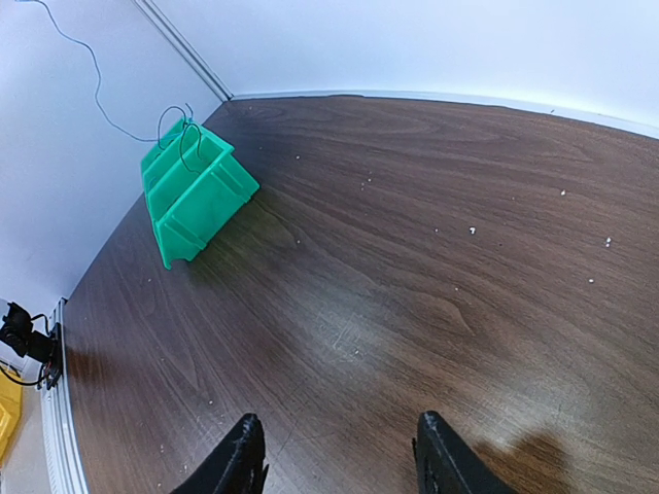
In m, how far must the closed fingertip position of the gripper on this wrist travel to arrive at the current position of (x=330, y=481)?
0.168

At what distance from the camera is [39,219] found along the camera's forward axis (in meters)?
0.658

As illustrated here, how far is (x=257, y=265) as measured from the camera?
386 mm

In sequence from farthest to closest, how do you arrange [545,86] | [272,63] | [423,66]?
[272,63]
[423,66]
[545,86]

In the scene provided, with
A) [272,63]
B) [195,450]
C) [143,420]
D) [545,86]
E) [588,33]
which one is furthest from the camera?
[272,63]

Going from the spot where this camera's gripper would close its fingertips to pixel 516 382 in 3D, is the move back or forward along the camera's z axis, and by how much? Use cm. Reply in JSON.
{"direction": "forward", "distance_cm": 10.1}

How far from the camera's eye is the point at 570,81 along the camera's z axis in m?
0.274

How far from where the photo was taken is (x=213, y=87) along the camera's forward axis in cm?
85.6

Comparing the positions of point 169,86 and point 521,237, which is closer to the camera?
point 521,237

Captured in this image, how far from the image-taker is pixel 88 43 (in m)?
0.604

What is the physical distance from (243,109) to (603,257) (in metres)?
0.715

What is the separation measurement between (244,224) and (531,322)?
353mm

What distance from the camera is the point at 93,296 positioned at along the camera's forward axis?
0.612 metres

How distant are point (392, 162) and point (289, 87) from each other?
16.41 inches

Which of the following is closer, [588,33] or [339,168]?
[588,33]

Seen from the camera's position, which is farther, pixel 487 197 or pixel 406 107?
pixel 406 107

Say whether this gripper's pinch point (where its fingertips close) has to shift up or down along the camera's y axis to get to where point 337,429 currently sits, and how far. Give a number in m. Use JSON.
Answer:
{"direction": "down", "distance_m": 0.083}

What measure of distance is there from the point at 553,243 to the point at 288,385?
242mm

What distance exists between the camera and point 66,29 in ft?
1.804

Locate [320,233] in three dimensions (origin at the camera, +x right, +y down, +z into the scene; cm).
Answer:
(-1.4, -1.2, 36.2)

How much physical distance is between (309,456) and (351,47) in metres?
0.505

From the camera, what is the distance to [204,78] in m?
0.832

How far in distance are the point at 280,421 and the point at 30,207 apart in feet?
2.740

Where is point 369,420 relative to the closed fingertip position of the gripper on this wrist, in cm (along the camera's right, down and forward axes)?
(2.3, 7.1, 13.6)

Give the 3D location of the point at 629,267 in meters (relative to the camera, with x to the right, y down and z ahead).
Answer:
(0.209, 0.016, 0.186)

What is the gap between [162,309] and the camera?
441 millimetres

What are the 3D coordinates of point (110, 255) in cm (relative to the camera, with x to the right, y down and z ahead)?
(-50.4, 2.4, 67.6)
